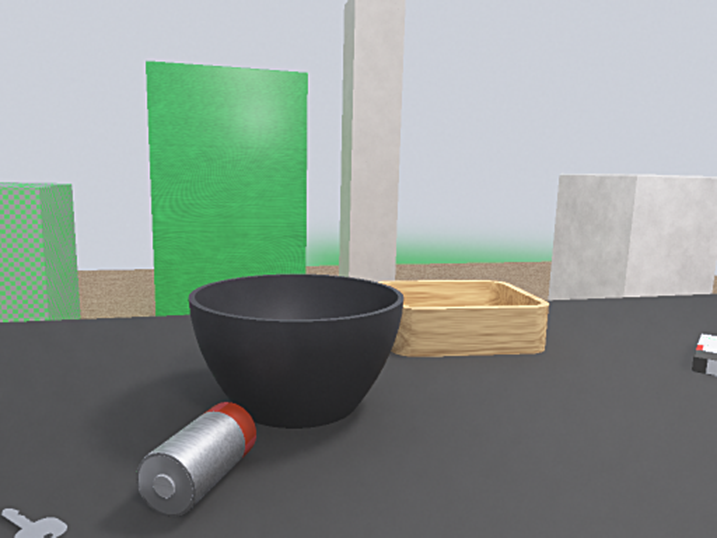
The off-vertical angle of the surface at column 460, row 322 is 0°.
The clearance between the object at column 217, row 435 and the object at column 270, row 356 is 21 millimetres.
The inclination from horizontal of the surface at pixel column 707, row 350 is 1°.
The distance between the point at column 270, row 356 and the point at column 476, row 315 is 244 millimetres.
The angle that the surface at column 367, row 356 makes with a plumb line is 16°.
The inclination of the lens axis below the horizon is 10°.
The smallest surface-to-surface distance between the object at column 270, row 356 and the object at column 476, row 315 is 66 millimetres.
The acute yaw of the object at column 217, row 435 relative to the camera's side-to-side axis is 73°.
